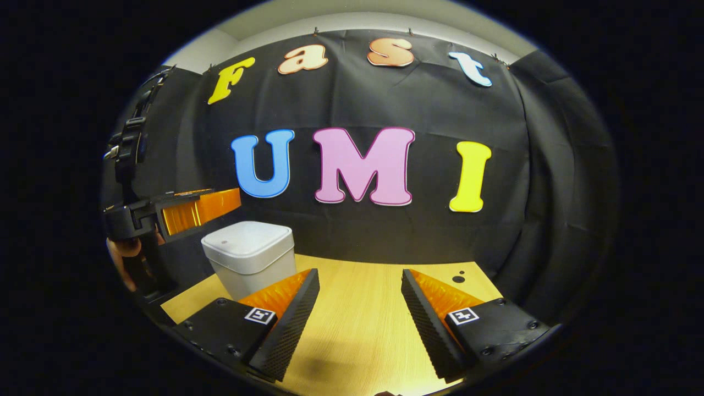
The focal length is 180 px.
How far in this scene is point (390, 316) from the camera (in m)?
0.470

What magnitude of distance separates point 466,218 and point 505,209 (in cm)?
27.6

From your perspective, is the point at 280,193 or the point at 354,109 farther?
the point at 280,193

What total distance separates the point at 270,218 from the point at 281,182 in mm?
217

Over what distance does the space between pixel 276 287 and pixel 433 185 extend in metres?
0.709

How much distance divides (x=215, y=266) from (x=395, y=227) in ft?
2.267

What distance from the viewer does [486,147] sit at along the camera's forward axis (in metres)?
0.613

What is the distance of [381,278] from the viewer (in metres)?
0.713

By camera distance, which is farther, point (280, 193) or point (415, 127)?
point (280, 193)

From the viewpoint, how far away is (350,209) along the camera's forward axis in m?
0.740

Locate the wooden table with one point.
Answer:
(363,324)

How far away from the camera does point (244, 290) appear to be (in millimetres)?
313

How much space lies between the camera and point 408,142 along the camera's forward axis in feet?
2.100

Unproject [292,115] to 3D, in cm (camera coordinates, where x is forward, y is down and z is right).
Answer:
(66.5, -44.0, -27.8)

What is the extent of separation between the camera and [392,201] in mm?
710

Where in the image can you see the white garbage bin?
(249, 257)

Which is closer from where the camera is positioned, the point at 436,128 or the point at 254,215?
the point at 436,128

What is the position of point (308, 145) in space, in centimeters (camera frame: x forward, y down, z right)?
(68.6, -27.1, -19.6)

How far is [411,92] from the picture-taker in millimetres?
608
